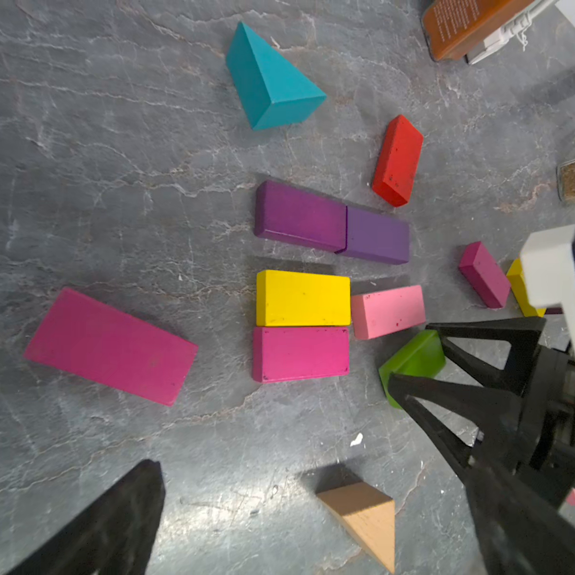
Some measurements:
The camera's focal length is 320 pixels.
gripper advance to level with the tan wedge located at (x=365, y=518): 1.9 in
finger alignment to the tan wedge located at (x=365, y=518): right by 1.2 in and down by 4.1 in
